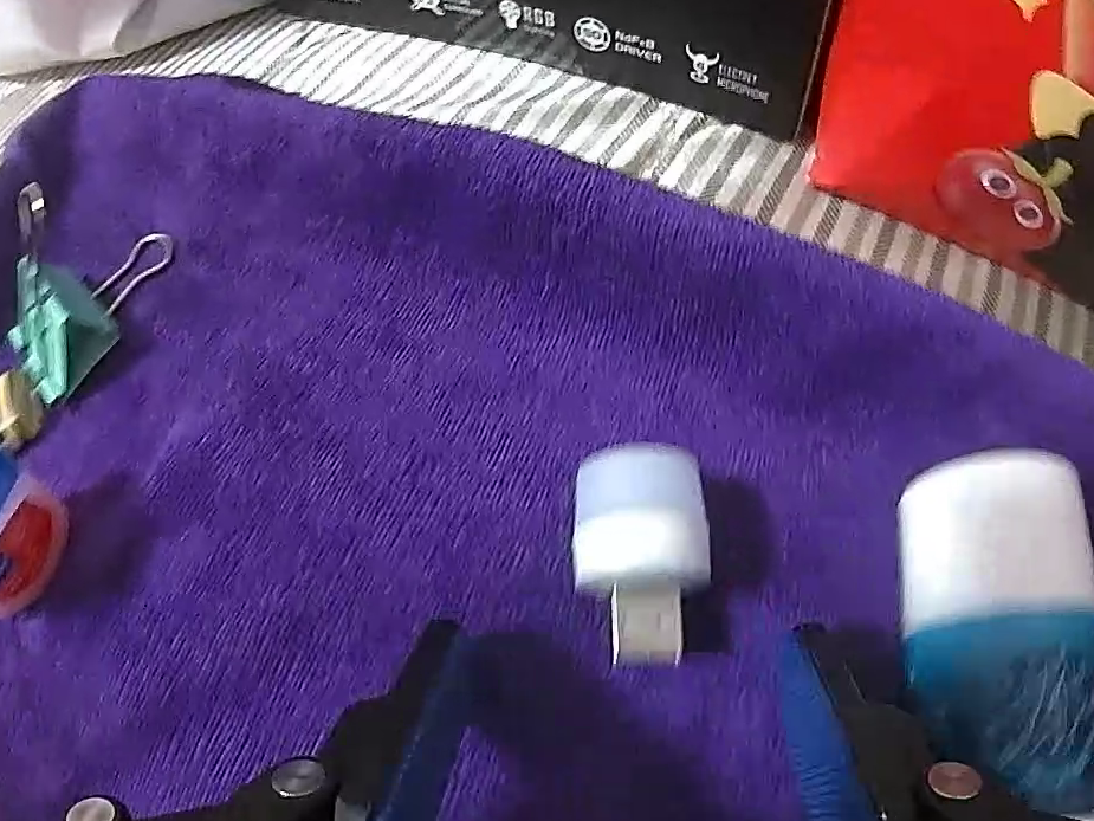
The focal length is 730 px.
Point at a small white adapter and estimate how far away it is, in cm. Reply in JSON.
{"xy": [641, 531], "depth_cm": 11.6}
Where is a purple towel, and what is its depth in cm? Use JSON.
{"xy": [331, 440], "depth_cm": 14.6}
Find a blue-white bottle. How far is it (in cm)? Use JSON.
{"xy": [1002, 642], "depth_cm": 9.6}
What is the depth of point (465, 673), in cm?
11.1
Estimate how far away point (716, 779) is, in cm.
11.9
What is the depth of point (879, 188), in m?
0.170
